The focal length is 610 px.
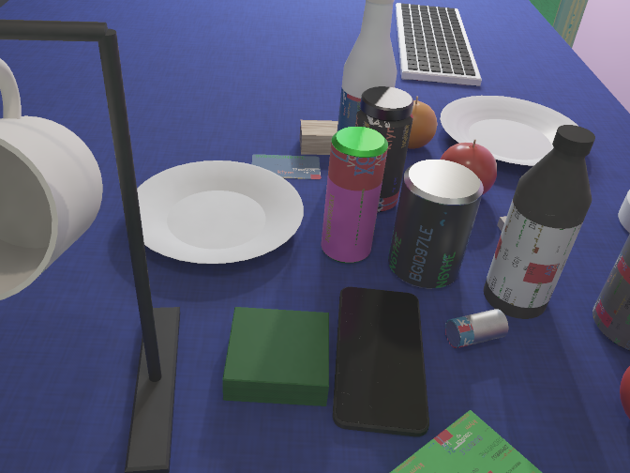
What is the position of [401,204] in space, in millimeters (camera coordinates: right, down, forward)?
(82, -31, 577)

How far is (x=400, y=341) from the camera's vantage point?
541 millimetres

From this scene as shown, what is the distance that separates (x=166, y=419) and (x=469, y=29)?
103.1 cm

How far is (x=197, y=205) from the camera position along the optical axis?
0.686 meters

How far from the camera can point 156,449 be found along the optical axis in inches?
17.23

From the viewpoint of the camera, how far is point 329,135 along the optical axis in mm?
783

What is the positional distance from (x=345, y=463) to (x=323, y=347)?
0.305ft

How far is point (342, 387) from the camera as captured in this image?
49.7cm

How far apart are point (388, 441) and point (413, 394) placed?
1.81 inches

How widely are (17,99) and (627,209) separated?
0.639 meters

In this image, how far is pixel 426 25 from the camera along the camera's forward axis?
3.843ft

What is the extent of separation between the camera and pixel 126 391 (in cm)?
48.8

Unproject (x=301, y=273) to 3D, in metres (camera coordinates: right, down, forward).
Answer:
(-0.014, 0.037, 0.614)

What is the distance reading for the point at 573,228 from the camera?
52.2 cm

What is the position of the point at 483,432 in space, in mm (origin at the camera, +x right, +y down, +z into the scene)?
(125, 145, 453)

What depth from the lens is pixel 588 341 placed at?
0.569 metres

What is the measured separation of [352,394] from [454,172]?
230 mm

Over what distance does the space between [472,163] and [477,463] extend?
0.366 meters
